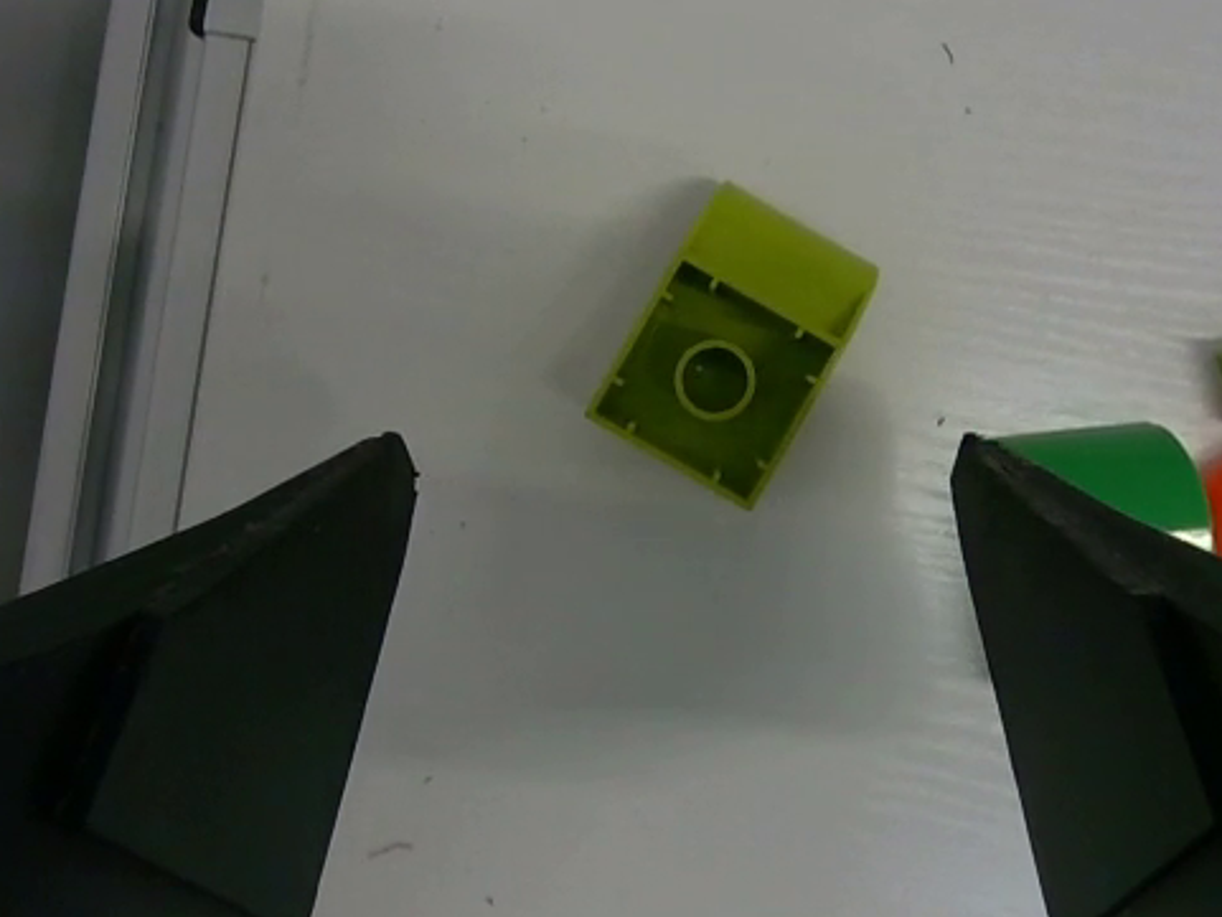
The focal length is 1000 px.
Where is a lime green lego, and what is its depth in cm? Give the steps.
Pixel: (722, 369)
Edge pixels: (669, 461), (803, 227)
Span in the image = sqrt((803 - 669)^2 + (461 - 227)^2) = 270 px
Actual span ≈ 4.6 cm
Depth = focal length * actual span / span in the image = 1000 * 4.6 / 270 = 17.0 cm
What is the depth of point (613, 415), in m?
0.164
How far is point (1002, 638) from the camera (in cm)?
12.6
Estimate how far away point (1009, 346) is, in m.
0.184
